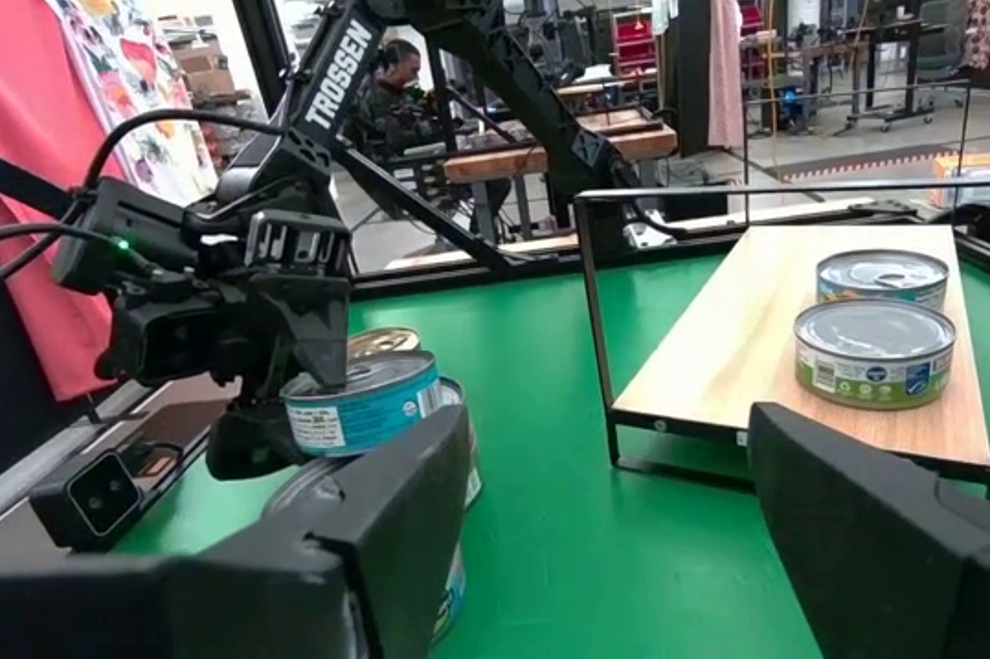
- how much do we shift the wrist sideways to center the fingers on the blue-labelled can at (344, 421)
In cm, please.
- Left by 11.1 centimeters
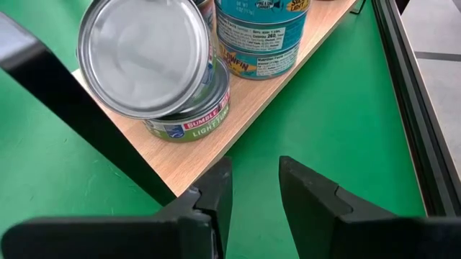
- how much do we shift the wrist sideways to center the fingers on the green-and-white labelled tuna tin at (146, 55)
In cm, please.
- Left by 6.5 centimeters
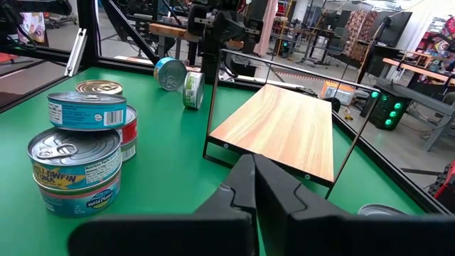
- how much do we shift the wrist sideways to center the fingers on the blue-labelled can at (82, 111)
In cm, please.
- Left by 15.9 centimeters
